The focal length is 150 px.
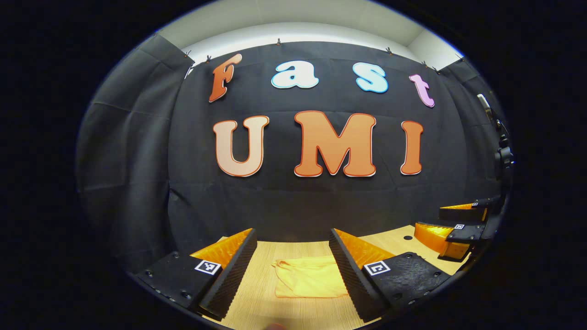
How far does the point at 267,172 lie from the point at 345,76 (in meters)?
0.630

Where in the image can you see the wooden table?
[257,298]

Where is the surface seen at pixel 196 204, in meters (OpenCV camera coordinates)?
(-0.517, 0.221, 0.640)

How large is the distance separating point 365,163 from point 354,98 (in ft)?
1.093

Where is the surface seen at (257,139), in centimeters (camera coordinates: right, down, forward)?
(-15.7, -14.4, 61.2)

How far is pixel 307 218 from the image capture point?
2.166 ft

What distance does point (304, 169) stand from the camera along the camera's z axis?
1.998 ft

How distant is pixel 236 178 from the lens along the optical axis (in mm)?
644

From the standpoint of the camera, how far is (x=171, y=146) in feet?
2.127

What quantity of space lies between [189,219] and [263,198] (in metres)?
0.500

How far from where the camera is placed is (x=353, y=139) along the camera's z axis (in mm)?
578

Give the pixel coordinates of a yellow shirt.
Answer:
(312,279)

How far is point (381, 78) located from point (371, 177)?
58.8 cm

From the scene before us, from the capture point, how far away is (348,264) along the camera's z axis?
71 millimetres

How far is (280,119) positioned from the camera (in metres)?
0.591

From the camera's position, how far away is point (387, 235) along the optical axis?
0.615 metres
